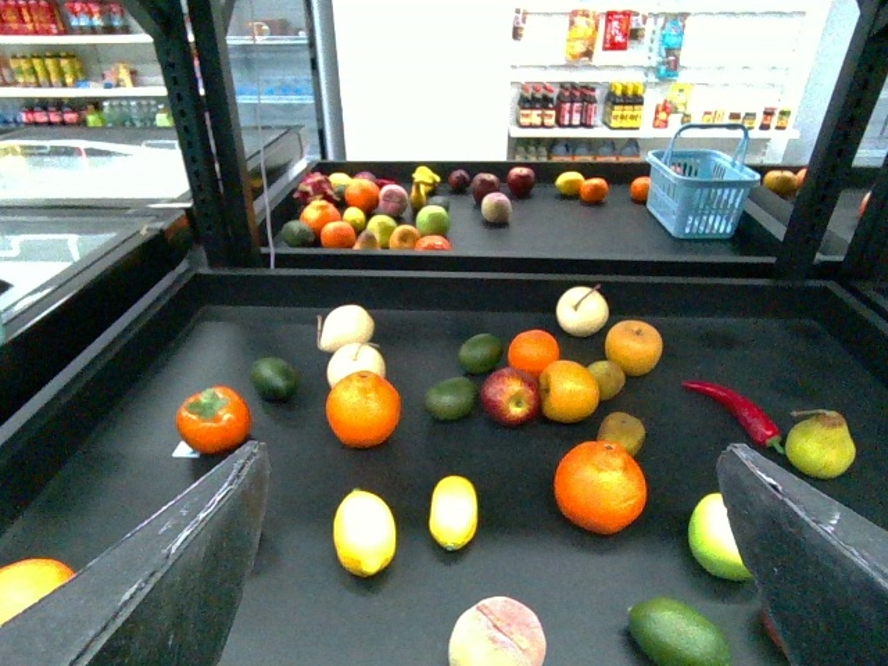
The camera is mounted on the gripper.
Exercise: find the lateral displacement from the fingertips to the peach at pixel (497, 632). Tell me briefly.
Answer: Something like 1.4 inches right.
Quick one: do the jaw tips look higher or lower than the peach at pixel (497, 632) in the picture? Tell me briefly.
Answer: The jaw tips are higher in the picture.
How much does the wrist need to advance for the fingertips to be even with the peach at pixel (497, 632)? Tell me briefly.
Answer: About 7.8 inches along the axis.
